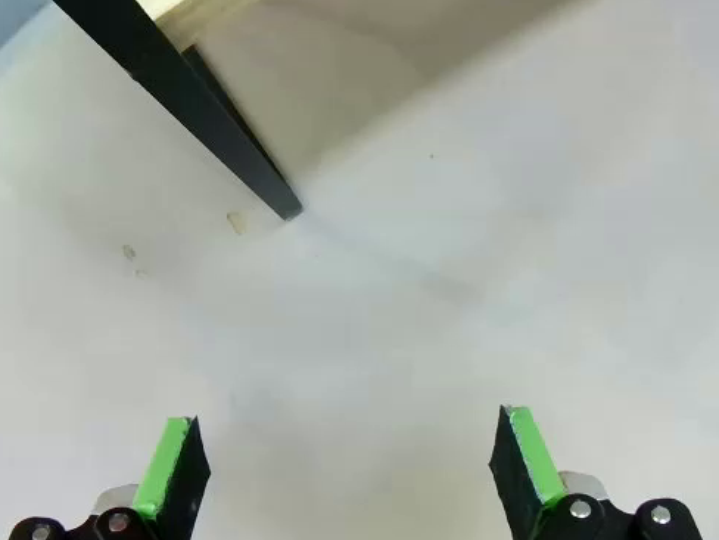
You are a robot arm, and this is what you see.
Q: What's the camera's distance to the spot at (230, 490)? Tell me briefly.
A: In this image, the depth of the spot at (230, 490) is roughly 23.8 centimeters.
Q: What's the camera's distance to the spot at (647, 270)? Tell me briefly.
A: In this image, the depth of the spot at (647, 270) is roughly 23.3 centimeters.
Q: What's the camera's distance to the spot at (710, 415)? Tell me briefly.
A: In this image, the depth of the spot at (710, 415) is roughly 22.1 centimeters.
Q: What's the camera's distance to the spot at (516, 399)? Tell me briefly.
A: In this image, the depth of the spot at (516, 399) is roughly 23.2 centimeters.
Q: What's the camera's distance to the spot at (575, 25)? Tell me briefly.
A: In this image, the depth of the spot at (575, 25) is roughly 25.1 centimeters.
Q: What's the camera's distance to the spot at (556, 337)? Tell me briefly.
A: In this image, the depth of the spot at (556, 337) is roughly 23.4 centimeters.
